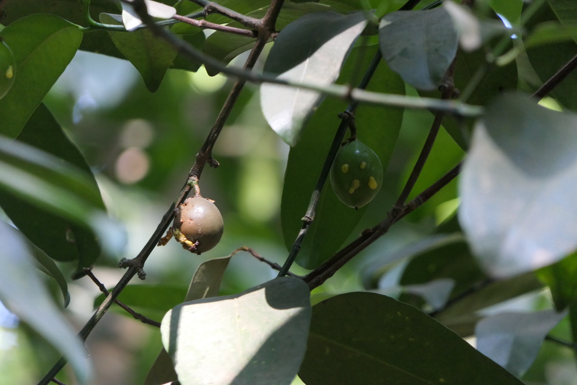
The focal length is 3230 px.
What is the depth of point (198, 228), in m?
1.152
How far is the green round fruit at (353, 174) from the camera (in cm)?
114.8
